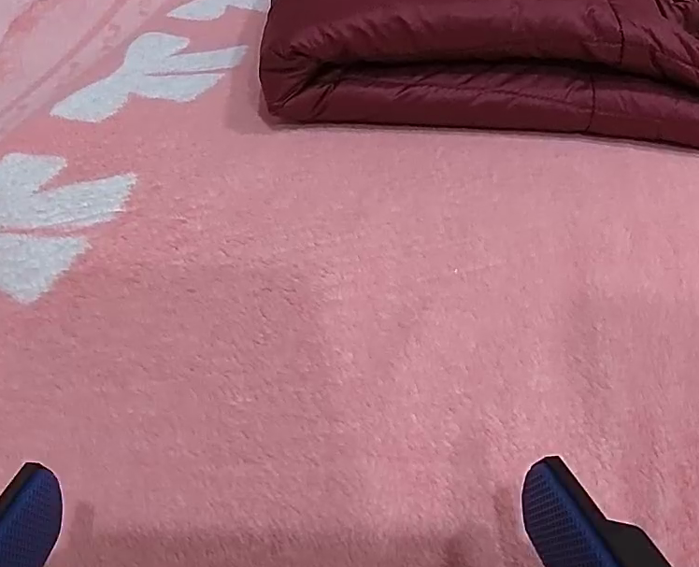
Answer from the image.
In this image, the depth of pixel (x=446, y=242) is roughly 0.195m.
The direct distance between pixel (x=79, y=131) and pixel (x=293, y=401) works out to 0.200m.
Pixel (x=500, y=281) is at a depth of 0.181m.
